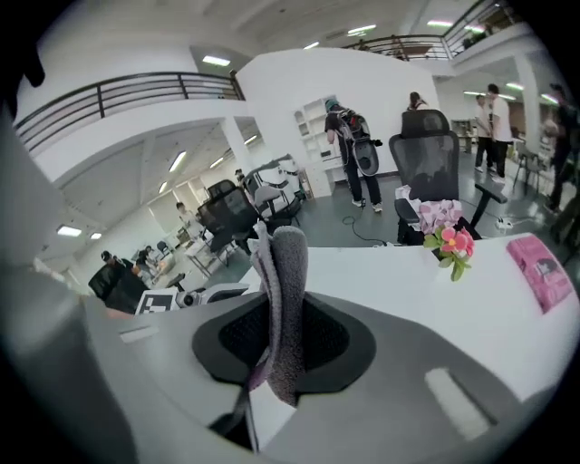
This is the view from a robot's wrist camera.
* **camera depth of the point at <323, 117>:** 8 ft
* **camera depth of the point at <252, 212>:** 5 ft
* **camera depth of the point at <231, 182>:** 5 ft
* **camera depth of the point at <236, 269>:** 6 ft
